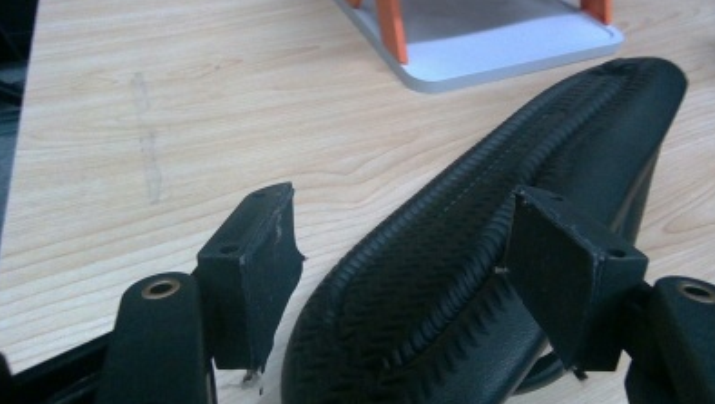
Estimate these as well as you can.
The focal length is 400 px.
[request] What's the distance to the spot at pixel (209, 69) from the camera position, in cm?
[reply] 34.0 cm.
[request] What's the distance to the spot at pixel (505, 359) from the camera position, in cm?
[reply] 11.1 cm.
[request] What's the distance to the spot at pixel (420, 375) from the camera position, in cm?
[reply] 12.4 cm.
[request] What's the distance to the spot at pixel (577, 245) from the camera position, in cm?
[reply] 7.5 cm.
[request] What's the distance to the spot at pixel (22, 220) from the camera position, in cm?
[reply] 23.4 cm.
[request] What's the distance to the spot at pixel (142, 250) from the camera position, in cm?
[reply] 22.3 cm.
